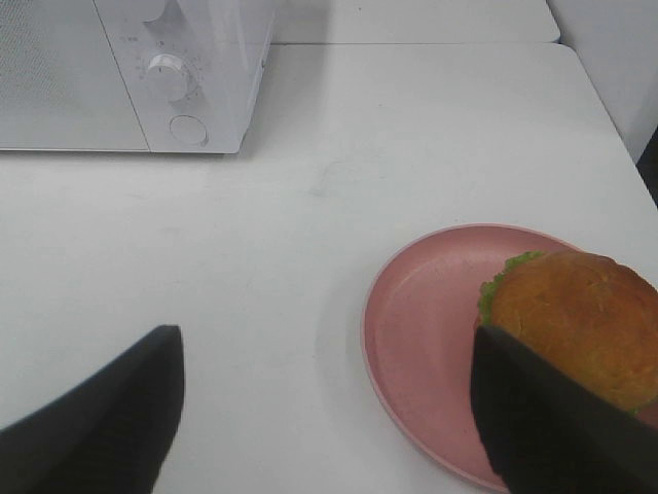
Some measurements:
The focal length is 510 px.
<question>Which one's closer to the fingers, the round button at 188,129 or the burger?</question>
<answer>the burger</answer>
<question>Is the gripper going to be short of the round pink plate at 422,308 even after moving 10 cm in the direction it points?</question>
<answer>yes</answer>
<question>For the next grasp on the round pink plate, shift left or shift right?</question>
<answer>right</answer>
